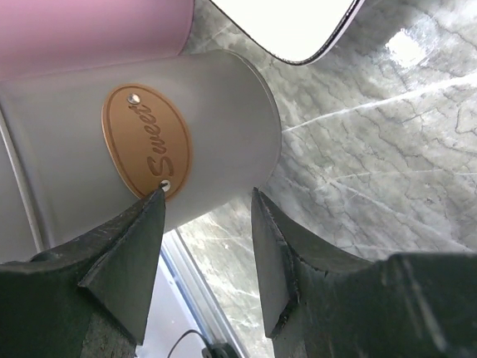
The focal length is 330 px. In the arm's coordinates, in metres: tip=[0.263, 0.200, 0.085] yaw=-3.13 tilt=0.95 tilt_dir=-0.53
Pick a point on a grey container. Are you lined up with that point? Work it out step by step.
Grey container: at (33, 179)
Going straight down, the gripper lands at: (306, 154)
Gap right in the image ~ -0.027 m
Gap up in the image ~ 0.019 m (as if seen from straight overhead; perspective puts the point's pixel below the landing spot)
Image right, in the arm's axes = (cos(yaw), sin(yaw)) = (cos(-3.13), sin(-3.13)) = (-1.000, -0.012)
Image up, in the arm's axes = (-sin(yaw), cos(yaw)) = (0.012, -1.000)
Move = gap right * image right + gap up * image up = -0.027 * (-1.000, -0.012) + 0.019 * (0.012, -1.000) = (0.027, -0.019) m
Target = tip + move = (0.263, 0.200) + (0.027, -0.019) = (0.290, 0.181) m
Length of the move = sqrt(0.027**2 + (-0.019)**2) = 0.033 m
Lined up (within 0.02 m)? 0.033 >= 0.02, so no
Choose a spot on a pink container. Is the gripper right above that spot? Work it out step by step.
Pink container: at (33, 17)
Going straight down, the gripper lands at: (306, 154)
Gap right in the image ~ -0.111 m
Gap up in the image ~ 0.074 m
Image right, in the arm's axes = (cos(yaw), sin(yaw)) = (cos(-3.13), sin(-3.13)) = (-1.000, -0.012)
Image up, in the arm's axes = (-sin(yaw), cos(yaw)) = (0.012, -1.000)
Move = gap right * image right + gap up * image up = -0.111 * (-1.000, -0.012) + 0.074 * (0.012, -1.000) = (0.112, -0.073) m
Target = tip + move = (0.263, 0.200) + (0.112, -0.073) = (0.375, 0.127) m
Length of the move = sqrt(0.112**2 + (-0.073)**2) = 0.134 m
Lined up (within 0.02 m)? 0.134 >= 0.02, so no
